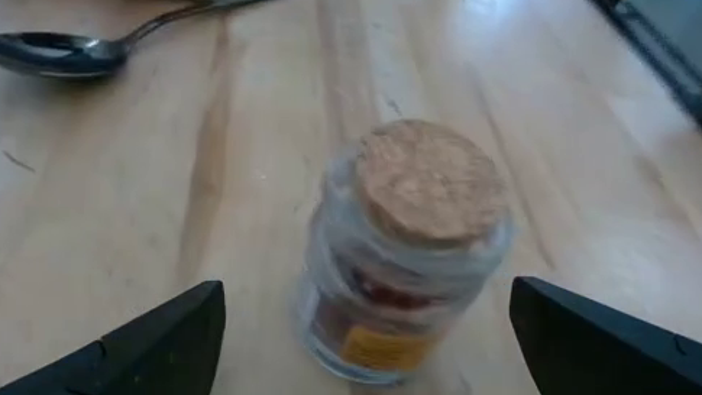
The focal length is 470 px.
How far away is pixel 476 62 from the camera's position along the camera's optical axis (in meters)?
0.240

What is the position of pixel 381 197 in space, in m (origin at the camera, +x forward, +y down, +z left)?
(0.085, 0.000, -0.005)

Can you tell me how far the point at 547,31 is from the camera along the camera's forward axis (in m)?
0.283

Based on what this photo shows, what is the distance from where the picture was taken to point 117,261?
0.125 meters

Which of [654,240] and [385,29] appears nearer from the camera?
[654,240]

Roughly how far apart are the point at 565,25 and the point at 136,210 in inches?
10.64

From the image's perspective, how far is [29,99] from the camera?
0.524 ft

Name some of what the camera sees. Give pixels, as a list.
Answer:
- small glass spice jar (406, 259)

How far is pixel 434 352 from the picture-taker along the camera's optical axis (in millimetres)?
127

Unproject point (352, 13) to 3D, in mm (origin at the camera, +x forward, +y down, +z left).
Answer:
(249, -96, 0)

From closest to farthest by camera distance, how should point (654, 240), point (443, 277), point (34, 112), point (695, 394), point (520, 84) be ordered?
point (695, 394) < point (443, 277) < point (34, 112) < point (654, 240) < point (520, 84)

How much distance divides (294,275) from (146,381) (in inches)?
2.68

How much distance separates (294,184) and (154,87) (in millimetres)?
71

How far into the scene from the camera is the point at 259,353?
116mm

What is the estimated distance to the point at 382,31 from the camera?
0.243 metres

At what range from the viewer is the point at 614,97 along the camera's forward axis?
24.4cm

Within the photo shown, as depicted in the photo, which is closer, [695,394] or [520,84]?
[695,394]

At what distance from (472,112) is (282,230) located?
110 millimetres
